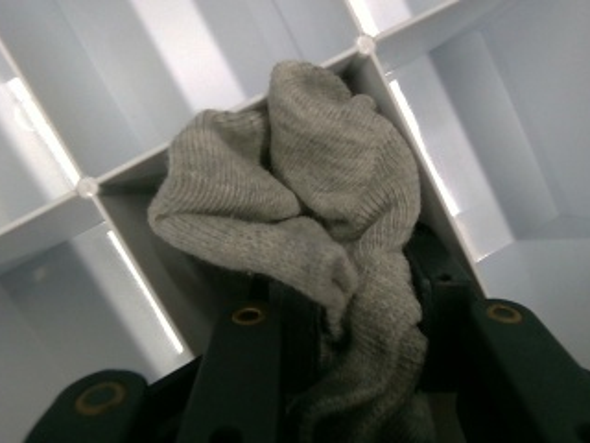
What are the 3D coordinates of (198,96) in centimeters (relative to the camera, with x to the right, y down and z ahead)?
(-3.0, -3.9, 12.6)

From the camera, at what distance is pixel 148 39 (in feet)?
0.41

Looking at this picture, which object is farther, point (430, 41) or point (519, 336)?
point (430, 41)

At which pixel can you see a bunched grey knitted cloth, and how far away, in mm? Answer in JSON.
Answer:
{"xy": [297, 213], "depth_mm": 72}

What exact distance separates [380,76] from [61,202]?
0.06 m

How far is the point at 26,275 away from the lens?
0.13 metres

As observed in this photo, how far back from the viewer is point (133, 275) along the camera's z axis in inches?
5.10

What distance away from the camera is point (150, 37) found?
124 mm

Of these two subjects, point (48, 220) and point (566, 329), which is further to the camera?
point (566, 329)

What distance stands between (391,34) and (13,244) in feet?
0.30

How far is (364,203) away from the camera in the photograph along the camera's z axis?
69 mm

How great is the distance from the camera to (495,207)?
134 millimetres

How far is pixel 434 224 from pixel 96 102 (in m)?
0.11

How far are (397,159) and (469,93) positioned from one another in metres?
0.08

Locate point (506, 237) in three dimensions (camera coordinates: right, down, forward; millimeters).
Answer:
(74, 5, 135)

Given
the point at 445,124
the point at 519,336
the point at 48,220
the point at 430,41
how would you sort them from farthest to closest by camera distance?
the point at 445,124, the point at 430,41, the point at 48,220, the point at 519,336

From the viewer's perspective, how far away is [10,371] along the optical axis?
0.13 meters

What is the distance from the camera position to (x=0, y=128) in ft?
0.41
